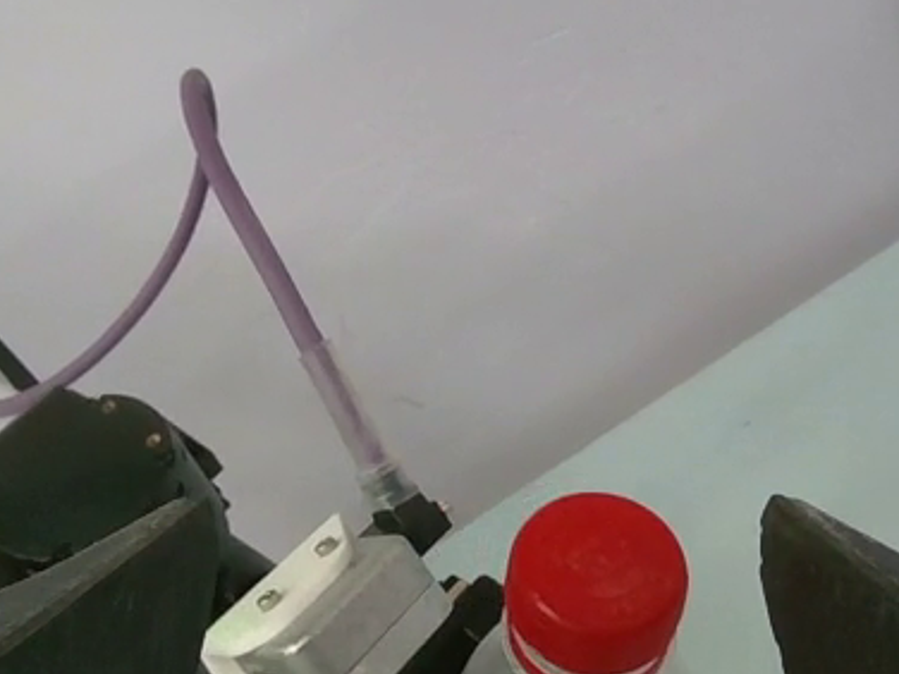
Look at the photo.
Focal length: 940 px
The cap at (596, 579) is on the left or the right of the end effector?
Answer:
Right
